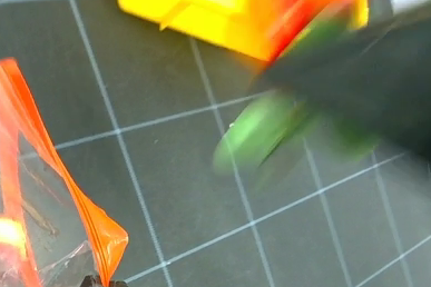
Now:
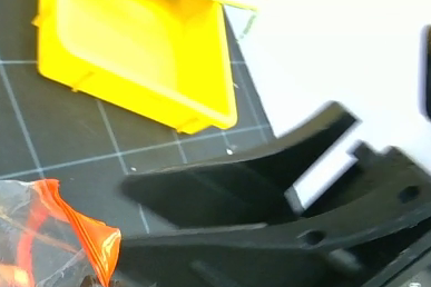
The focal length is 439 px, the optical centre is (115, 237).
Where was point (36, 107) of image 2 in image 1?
[114, 51]
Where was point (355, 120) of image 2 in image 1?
out of view
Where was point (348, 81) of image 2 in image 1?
out of view
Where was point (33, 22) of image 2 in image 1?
out of view
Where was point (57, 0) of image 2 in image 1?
out of view
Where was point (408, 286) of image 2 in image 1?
out of view
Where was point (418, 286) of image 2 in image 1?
out of view
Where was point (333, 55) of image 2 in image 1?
out of view
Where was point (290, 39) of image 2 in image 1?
out of view
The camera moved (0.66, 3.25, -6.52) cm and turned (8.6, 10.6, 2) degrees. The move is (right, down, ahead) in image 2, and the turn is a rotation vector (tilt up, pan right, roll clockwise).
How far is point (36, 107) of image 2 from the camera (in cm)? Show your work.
In image 1: (114, 51)
Lens distortion: small
Without the rotation = (114, 51) rotated by (-8.6, -10.6, -2) degrees = (29, 124)
Parallax in y = 124 - 107 = 17 px
Pixels from centre = 124 - 237 = -113 px
Depth = (focal length · move down - pixels from centre · move ahead) / parallax = (439 · 3.25 - (-113) · (-6.52)) / 17 = (1426.75 - 736.76) / 17 = 689.99 / 17 = 40.6 cm
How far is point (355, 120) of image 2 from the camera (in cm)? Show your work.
In image 1: out of view, so can't triangulate
Estimated depth ≈ 20.6 cm
